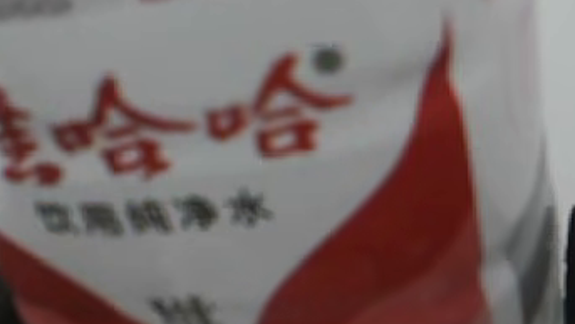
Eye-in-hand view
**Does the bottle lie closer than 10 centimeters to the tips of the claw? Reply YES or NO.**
YES

